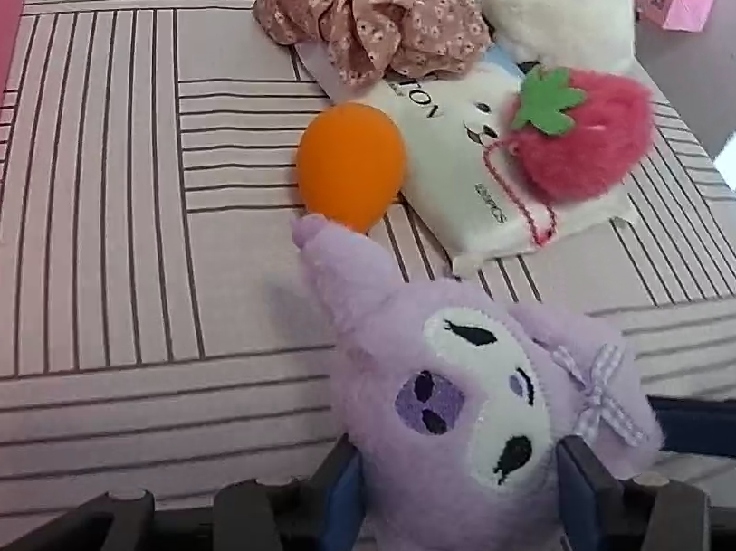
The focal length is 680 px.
Operator: If the image were rotated 180 degrees in its own plane, which side of the orange ball would the strawberry plush located at (585, 140) be on, left or right?
Robot: Left
Operator: Which fits the blank to make this false, closer to or farther from: 'the white pack is ___ the camera than the purple plush located at (472, 398)'?
Robot: Closer to
Operator: To bring the camera into contact with one of the panda plush located at (567, 9) or the purple plush located at (472, 398), which needs more travel?
Robot: The panda plush
Operator: In a horizontally flipped copy of this photo, is the panda plush located at (567, 9) to the left or right of the orange ball?
Robot: Left
Operator: Suppose this picture is shown in an ordinary, unmirrored preview. Does the purple plush located at (472, 398) appear on the right or left side of the strawberry plush located at (585, 140)?
Robot: Left
